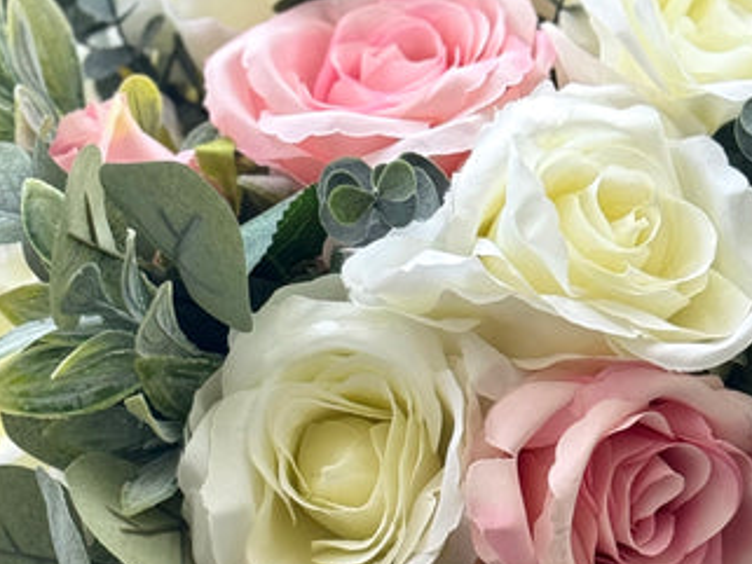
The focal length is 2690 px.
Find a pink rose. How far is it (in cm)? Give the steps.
Position in the image: (380, 66)
Edge pixels: (212, 118), (535, 19)
Apparent size = √((535 - 212)² + (118 - 19)²) = 338 px
Actual size ≈ 10.1 cm
Distance = focal length × actual size / apparent size = 2690 × 10.1 / 338 = 80.4 cm
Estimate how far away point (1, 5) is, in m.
0.824
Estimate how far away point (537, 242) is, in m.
0.725
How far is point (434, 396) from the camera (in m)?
0.745
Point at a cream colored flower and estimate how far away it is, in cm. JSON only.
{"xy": [584, 242], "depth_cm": 73.5}
